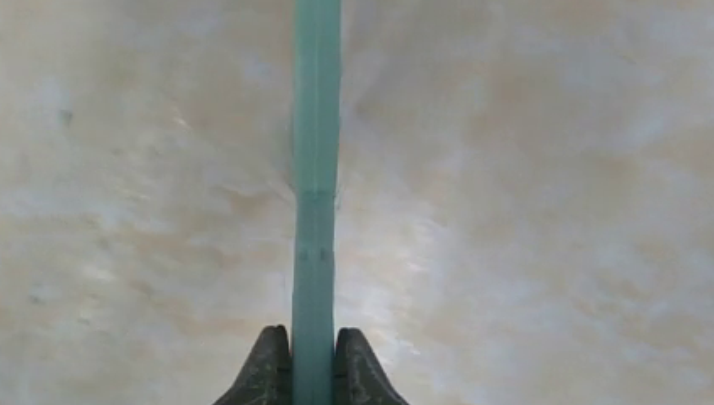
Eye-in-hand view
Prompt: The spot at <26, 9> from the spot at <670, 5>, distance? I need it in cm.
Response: Roughly 27.6 centimeters

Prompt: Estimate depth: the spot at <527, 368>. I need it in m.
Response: Roughly 0.336 meters

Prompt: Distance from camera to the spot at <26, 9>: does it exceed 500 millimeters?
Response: No

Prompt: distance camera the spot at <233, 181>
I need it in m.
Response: Roughly 0.321 meters

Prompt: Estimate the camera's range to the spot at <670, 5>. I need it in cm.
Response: Roughly 32.1 centimeters

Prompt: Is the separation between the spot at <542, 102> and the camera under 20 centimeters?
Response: No

